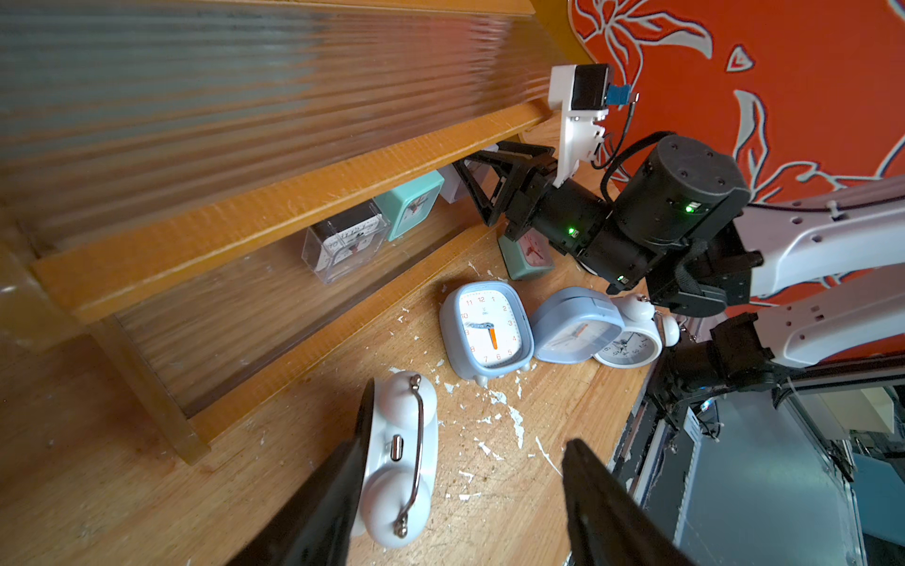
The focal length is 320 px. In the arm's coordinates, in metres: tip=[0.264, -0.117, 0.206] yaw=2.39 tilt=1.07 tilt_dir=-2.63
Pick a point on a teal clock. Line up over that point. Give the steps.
Teal clock: at (526, 254)
Where the gripper would land: (334, 462)
Error right in the image ≈ 0.191 m
Error up in the image ≈ 0.218 m
Image right, in the arm's axes = (cos(yaw), sin(yaw)) = (cos(2.39), sin(2.39)) = (-0.731, 0.683)
Image up, in the arm's axes = (-sin(yaw), cos(yaw)) = (-0.683, -0.731)
Move = error right × image right + error up × image up = 0.191 × (-0.731, 0.683) + 0.218 × (-0.683, -0.731) = (-0.289, -0.029) m
Goal = tip + move = (0.264, -0.117) + (-0.289, -0.029) = (-0.025, -0.146) m
Length of the move = √((-0.289)² + (-0.029)²) = 0.290 m
Lined up before the move (within 0.02 m)? 0.290 ≥ 0.02, so no
